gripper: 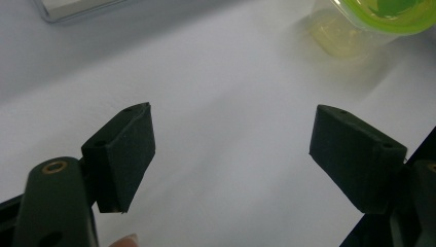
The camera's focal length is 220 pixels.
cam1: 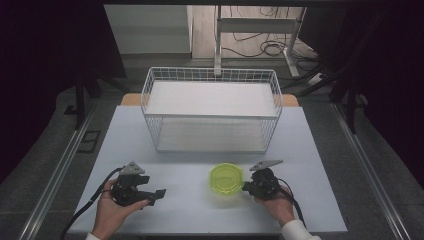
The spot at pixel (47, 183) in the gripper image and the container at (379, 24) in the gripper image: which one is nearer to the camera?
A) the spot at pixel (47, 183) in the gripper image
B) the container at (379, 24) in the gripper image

A

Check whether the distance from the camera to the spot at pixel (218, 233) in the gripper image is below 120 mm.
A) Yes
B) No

B

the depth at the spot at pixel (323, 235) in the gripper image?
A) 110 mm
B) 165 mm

B

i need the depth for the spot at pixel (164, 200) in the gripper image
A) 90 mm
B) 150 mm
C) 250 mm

B

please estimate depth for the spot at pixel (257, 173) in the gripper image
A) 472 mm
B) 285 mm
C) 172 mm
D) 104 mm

C

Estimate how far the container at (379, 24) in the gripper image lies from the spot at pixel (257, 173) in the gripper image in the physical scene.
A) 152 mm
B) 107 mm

A

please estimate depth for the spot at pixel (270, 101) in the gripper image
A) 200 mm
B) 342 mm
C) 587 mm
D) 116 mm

A

